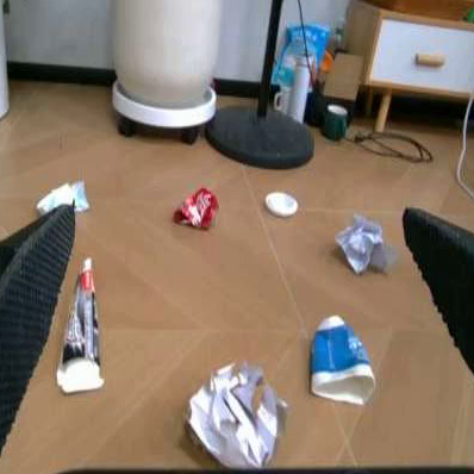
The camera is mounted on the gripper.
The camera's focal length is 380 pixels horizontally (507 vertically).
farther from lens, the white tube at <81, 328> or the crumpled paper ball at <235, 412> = white tube
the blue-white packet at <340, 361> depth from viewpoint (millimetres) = 685
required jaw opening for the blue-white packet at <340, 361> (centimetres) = 10
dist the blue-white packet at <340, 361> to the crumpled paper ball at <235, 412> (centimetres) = 25
